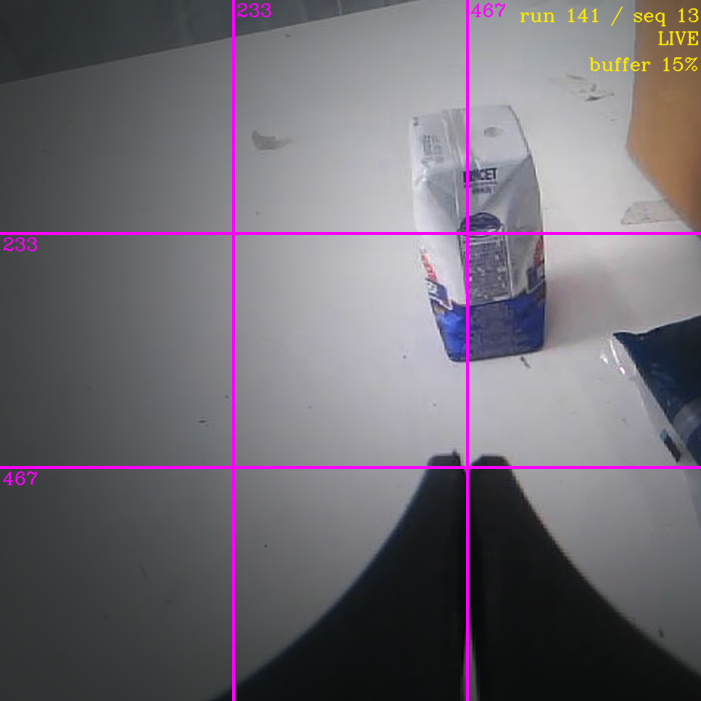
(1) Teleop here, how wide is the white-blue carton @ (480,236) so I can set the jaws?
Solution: 5.0 cm
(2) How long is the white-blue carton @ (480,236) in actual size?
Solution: 10.8 cm
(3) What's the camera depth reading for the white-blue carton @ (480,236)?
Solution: 28.3 cm
